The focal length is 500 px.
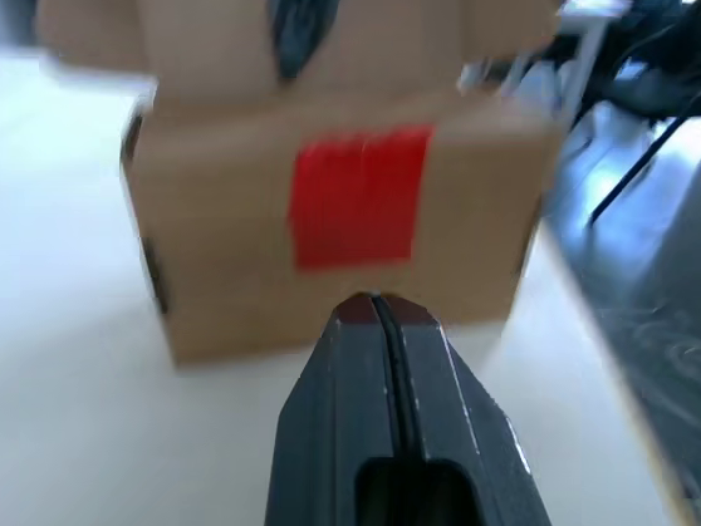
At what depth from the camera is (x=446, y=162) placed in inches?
5.64

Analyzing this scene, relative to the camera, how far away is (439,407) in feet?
0.201

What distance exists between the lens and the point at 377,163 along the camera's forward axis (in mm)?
138

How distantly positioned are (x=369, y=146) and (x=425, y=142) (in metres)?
0.016

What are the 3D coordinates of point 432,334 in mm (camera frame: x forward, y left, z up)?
(73, -12, -11)

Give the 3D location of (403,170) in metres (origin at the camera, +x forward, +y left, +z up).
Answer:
(0.140, -0.015, 0.026)

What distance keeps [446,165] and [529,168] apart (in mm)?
29

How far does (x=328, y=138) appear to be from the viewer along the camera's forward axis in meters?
0.142

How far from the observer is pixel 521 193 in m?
0.158

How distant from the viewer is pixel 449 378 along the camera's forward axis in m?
0.065

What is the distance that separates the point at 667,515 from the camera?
0.518 feet

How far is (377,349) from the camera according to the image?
0.227 ft

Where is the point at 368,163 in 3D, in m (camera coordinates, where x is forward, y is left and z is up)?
(0.138, -0.005, 0.027)

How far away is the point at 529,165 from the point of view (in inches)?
6.00

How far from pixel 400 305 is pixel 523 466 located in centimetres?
3.1
